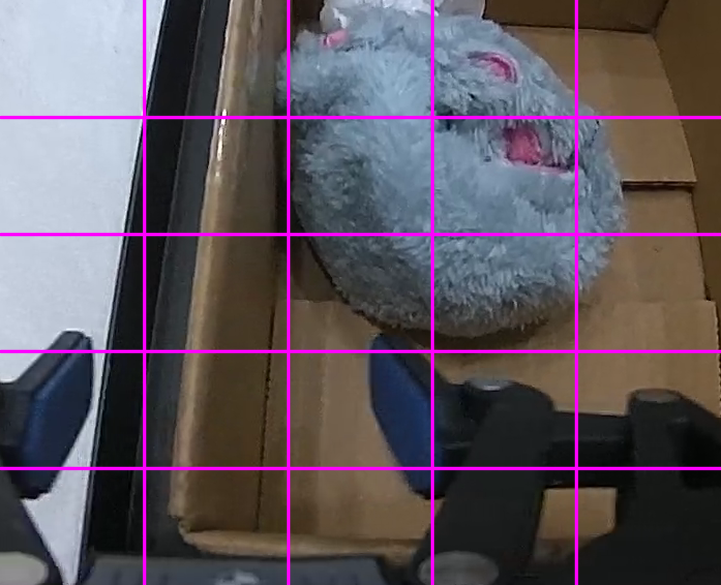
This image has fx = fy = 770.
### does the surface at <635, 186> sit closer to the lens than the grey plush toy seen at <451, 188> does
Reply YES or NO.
NO

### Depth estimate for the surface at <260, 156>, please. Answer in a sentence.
The distance from the camera to the surface at <260, 156> is 183 millimetres.

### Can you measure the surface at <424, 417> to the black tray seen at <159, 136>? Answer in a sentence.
The straight-line distance between the surface at <424, 417> and the black tray seen at <159, 136> is 173 millimetres.

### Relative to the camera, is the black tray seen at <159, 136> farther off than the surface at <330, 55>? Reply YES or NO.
YES

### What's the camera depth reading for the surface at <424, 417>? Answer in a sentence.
Measured from the camera, the surface at <424, 417> is 107 millimetres away.

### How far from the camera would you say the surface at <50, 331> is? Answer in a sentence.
The surface at <50, 331> has a depth from the camera of 238 millimetres.

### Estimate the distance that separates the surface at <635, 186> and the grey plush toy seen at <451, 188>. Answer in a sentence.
The grey plush toy seen at <451, 188> lies at a distance from the surface at <635, 186> of about 104 millimetres.

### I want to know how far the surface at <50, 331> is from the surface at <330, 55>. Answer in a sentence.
Taking depth into account, the surface at <50, 331> and the surface at <330, 55> are 128 millimetres apart.

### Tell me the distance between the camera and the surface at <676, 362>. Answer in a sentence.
The surface at <676, 362> lies at roughly 228 millimetres from the camera.

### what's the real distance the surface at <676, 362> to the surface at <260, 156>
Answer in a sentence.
The distance from the surface at <676, 362> to the surface at <260, 156> is 144 millimetres.

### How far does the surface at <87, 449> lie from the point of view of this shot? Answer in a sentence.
The camera sees the surface at <87, 449> at a depth of 225 millimetres.

